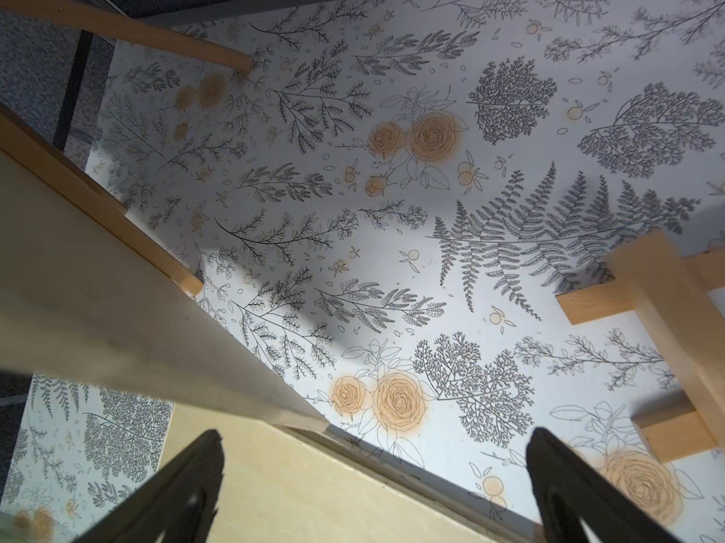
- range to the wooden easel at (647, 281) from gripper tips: 6.0 inches
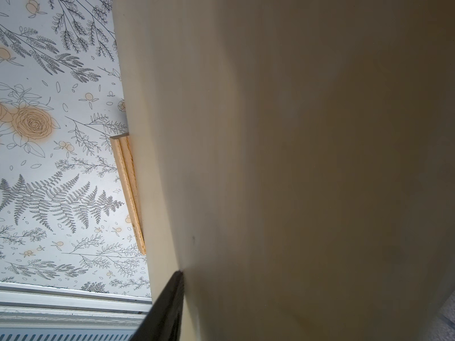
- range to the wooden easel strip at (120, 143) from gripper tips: 8.8 inches
